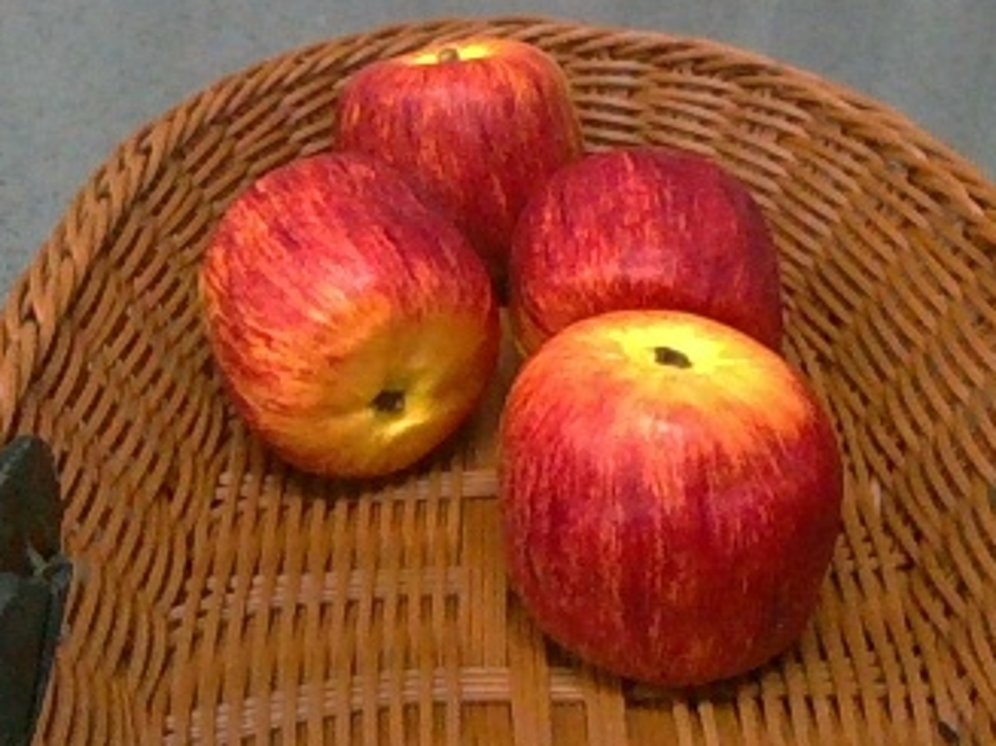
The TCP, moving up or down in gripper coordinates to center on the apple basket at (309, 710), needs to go 14.0 centimeters down.
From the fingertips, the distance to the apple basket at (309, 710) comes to 16.5 centimeters.
